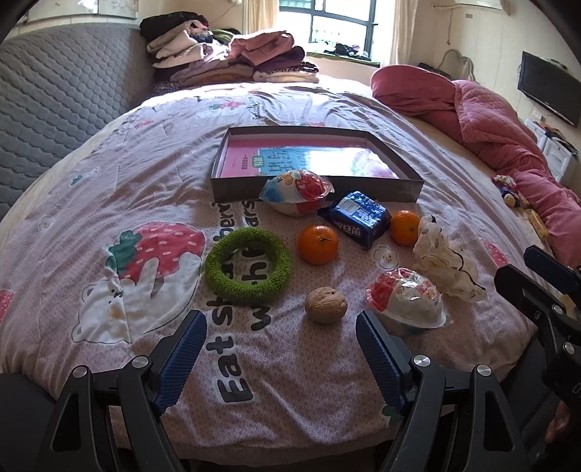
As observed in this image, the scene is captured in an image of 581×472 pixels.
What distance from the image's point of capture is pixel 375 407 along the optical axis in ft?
0.440

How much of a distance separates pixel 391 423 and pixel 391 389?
4.58 inches

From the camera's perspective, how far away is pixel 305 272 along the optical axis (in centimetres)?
21.8

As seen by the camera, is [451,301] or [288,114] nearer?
[451,301]

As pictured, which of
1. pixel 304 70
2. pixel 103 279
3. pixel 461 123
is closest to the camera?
pixel 103 279

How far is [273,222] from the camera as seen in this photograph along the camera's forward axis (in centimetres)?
25.7

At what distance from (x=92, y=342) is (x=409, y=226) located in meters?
0.345

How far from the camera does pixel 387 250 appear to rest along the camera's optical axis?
24.3cm

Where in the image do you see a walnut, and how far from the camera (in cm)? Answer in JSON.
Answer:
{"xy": [326, 304], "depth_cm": 16.7}

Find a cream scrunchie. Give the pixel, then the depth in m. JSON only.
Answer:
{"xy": [444, 262], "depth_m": 0.183}

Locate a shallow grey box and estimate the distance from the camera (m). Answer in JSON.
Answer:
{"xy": [356, 185], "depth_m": 0.293}

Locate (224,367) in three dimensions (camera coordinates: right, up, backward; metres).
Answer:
(-0.049, -0.098, -0.151)

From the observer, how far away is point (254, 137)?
446mm

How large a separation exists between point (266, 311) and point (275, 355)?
39 millimetres

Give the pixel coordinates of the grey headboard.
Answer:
(51, 101)

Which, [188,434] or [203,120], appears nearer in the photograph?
[188,434]

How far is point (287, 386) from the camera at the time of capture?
0.145m

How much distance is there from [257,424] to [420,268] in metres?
0.193

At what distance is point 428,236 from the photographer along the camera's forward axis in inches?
7.73

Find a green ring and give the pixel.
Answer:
[248,264]

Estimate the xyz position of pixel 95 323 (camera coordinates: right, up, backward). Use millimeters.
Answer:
(-184, -79, -151)

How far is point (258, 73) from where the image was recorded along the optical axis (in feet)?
3.585

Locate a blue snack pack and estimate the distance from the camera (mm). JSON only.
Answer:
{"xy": [359, 216], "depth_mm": 245}
